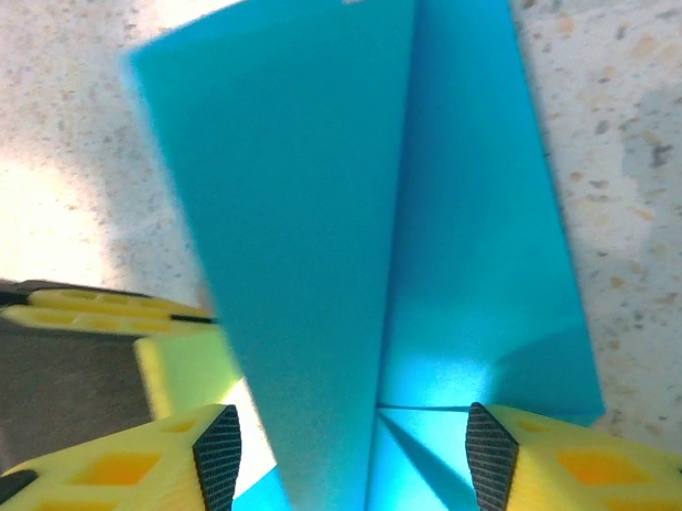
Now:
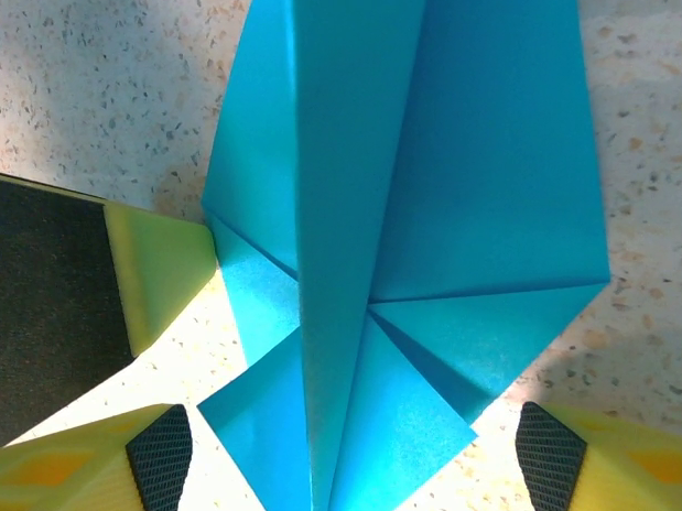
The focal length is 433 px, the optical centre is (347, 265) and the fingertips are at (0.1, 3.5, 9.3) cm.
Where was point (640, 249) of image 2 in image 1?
[632, 384]
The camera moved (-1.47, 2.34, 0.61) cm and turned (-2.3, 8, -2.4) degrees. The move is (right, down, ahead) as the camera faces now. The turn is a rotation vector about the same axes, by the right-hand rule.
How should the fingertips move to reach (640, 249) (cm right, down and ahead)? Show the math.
In image 1: (632, 384)
Lens distortion: small
With the camera's turn undone = (632, 384) rotated by (2.3, -8, 2.4) degrees = (546, 367)
Disparity in y = 367 − 249 = 118 px
Pixels from centre = 367 − 265 = 102 px
Depth = (focal length × move down − pixels from centre × move ahead) / disparity = (433 × 2.34 − 102 × 0.61) / 118 = (1013.22 − 62.22) / 118 = 951 / 118 = 8.1 cm
Right of the camera = (x − centre x) × depth / focal length = (640 − 347) × 8.1 / 433 = 5.5 cm
Down from the camera = (y − centre y) × depth / focal length = (249 − 265) × 8.1 / 433 = -0.3 cm
Offset = (right, down, depth) − fingertips = (5.5, -0.3, 8.1) − (0.1, 3.5, 9.3) = (5.4, -3.8, -1.2) cm
Between the fingers? no
